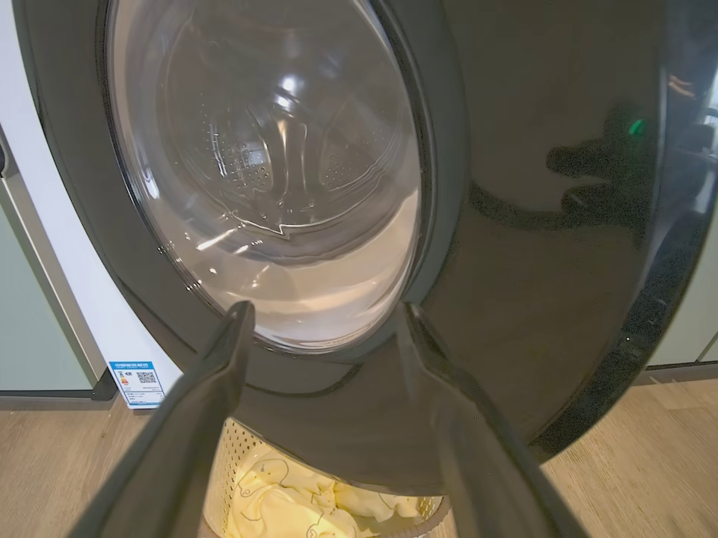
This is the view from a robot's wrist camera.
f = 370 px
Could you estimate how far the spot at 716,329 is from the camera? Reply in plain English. About 66.0 centimetres from the camera.
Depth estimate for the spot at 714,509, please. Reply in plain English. Maybe 56.6 centimetres.
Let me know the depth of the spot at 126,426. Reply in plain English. That's 61.7 centimetres.
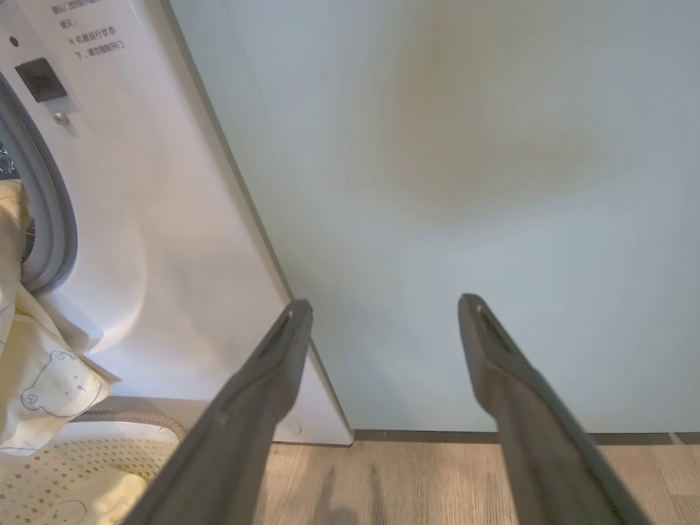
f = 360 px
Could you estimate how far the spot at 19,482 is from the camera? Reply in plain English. About 45.9 centimetres from the camera.
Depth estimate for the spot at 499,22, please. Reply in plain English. Maybe 14.7 centimetres.
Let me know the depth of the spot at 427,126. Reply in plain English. That's 18.2 centimetres.
